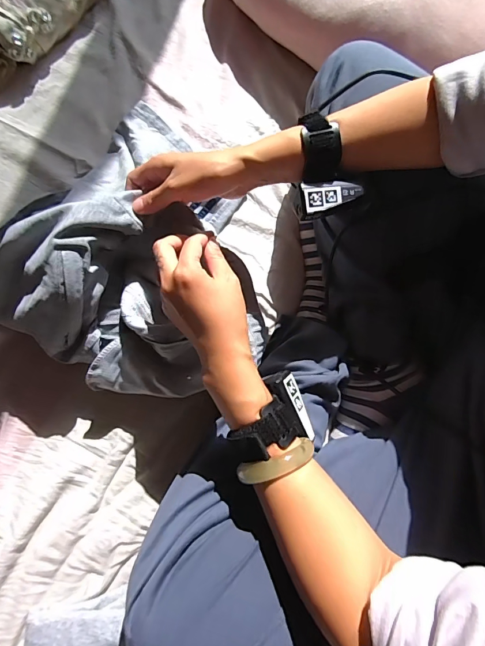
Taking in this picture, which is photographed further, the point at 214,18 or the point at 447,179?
the point at 214,18

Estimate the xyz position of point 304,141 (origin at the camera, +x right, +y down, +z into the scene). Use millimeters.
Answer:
(59, -175, 328)

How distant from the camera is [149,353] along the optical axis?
1.367 ft

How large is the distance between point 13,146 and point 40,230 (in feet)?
0.93

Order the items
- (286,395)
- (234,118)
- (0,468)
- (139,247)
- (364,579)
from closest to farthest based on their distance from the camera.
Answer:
(364,579) < (286,395) < (139,247) < (0,468) < (234,118)

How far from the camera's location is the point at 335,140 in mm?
325

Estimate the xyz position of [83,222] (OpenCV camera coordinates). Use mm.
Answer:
(-154, -101, 347)

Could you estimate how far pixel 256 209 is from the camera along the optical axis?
0.51 m

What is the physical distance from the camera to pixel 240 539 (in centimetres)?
33.8

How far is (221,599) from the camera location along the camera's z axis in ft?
1.05

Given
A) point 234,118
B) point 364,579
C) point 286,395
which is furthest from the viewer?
point 234,118

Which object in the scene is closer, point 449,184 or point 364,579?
point 364,579

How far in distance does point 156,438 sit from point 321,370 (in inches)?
8.31

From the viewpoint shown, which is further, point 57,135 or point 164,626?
point 57,135

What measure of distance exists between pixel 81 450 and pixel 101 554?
11.0 centimetres

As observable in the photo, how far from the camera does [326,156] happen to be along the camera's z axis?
337 mm

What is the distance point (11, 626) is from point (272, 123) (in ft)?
2.27

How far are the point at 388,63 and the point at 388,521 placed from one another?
458 mm

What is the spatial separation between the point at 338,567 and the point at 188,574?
121 mm

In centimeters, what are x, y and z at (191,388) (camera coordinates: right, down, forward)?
(-5.5, 6.6, 41.0)

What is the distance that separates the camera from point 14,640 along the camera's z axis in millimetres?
432

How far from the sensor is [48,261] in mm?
352

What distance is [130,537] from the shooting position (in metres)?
0.44
